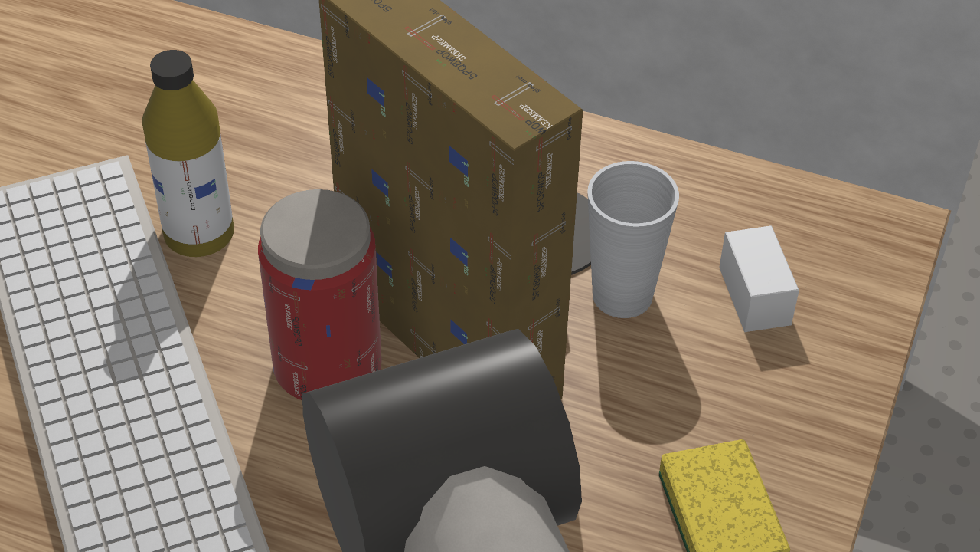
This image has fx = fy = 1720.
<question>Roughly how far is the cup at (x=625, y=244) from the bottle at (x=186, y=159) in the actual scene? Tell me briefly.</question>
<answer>Approximately 0.33 metres.</answer>
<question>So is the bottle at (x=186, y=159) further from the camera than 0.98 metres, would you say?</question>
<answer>Yes.</answer>
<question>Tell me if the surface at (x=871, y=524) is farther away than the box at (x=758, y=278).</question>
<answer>Yes.</answer>
